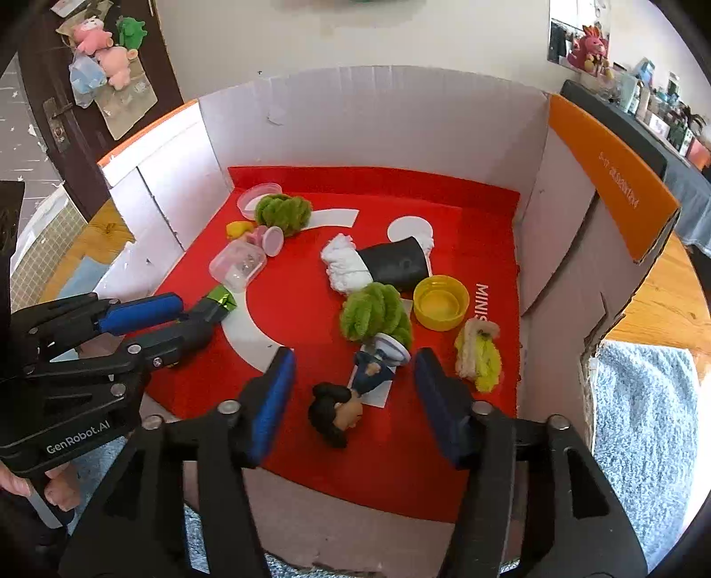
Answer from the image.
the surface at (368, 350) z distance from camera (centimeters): 12
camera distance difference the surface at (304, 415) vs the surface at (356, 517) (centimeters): 4
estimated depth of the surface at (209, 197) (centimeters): 23
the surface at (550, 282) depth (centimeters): 12
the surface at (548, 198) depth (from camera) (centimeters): 13
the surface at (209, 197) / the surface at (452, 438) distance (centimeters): 26
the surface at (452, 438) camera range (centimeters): 7
